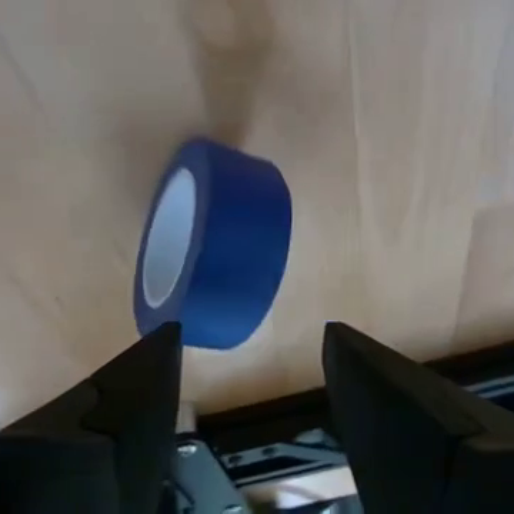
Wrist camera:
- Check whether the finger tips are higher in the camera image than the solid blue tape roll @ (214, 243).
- no
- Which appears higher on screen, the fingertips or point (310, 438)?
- the fingertips
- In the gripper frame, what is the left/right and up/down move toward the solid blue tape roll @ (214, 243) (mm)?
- left: 9 millimetres, up: 21 millimetres
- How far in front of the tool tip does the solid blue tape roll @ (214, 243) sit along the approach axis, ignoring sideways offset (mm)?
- 11 millimetres
